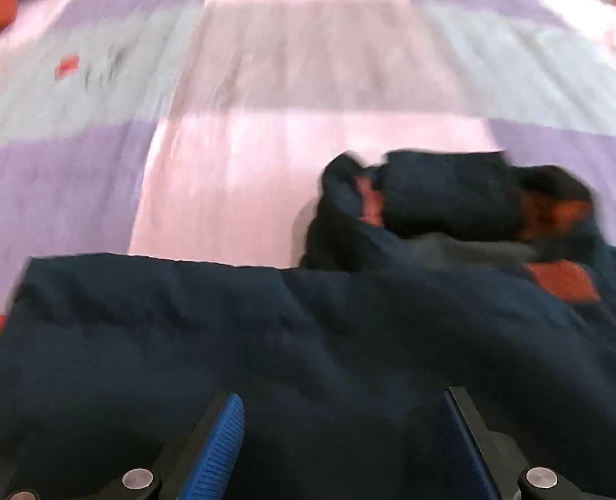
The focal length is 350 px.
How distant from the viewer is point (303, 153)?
0.877 ft

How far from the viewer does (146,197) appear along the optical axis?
247mm

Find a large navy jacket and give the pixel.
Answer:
(344, 342)

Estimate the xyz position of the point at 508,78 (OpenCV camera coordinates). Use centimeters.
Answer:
(20.3, -18.2, 32.3)

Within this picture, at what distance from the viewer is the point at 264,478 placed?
10.2 centimetres

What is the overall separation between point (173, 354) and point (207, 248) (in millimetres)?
109

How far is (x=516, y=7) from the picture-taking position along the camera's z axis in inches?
16.53

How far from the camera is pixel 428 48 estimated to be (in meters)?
0.344

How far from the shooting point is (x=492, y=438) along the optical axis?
0.075 meters

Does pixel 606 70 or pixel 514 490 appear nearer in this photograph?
pixel 514 490

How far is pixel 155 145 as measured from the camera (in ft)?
0.894

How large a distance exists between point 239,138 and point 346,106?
0.300 feet

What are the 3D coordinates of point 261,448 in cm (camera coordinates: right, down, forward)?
(-1.6, 6.2, 10.7)

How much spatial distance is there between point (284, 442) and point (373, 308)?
58mm

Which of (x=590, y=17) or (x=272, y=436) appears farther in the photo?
(x=590, y=17)

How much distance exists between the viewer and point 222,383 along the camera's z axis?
0.396 feet

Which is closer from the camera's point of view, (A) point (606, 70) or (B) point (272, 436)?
(B) point (272, 436)

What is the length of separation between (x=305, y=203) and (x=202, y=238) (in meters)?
0.070
